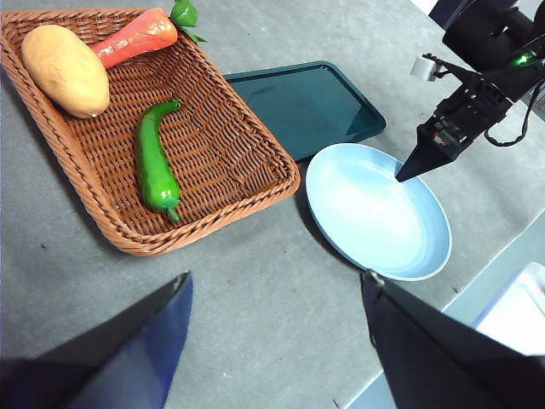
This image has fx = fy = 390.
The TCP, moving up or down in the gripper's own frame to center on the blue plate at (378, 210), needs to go 11 cm down.
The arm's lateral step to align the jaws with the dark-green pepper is 12 cm left.
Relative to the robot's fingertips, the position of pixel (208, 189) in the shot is higher.
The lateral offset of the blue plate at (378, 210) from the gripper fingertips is 13 cm right.
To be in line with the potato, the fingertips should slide 19 cm left.
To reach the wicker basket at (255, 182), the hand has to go left.
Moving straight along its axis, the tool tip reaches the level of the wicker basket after 29 cm.
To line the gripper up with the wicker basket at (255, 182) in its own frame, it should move 3 cm left and 5 cm down.
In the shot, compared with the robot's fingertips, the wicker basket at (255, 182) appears higher.
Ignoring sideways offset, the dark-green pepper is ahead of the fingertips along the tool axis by 24 cm.
